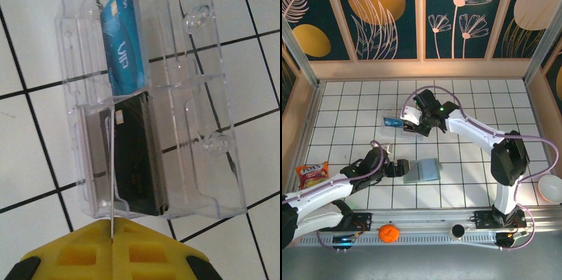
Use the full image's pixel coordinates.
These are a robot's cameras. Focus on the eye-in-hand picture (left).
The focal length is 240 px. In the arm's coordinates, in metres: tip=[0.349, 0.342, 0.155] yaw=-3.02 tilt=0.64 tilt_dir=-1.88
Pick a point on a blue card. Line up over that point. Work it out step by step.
Blue card: at (123, 41)
Spot straight below the gripper: (66, 197)
Error right in the image ≈ 0.039 m
Error up in the image ≈ 0.129 m
Image right, in the arm's axes = (cos(yaw), sin(yaw)) = (cos(-3.02), sin(-3.02)) = (-0.993, -0.121)
Image up, in the arm's axes = (-sin(yaw), cos(yaw)) = (0.121, -0.993)
Move = error right × image right + error up × image up = 0.039 × (-0.993, -0.121) + 0.129 × (0.121, -0.993) = (-0.023, -0.133) m
Goal = tip + move = (0.349, 0.342) + (-0.023, -0.133) = (0.326, 0.209) m
Length of the move = √((-0.023)² + (-0.133)²) = 0.135 m
Lined up before the move (within 0.02 m)? 0.135 ≥ 0.02, so no
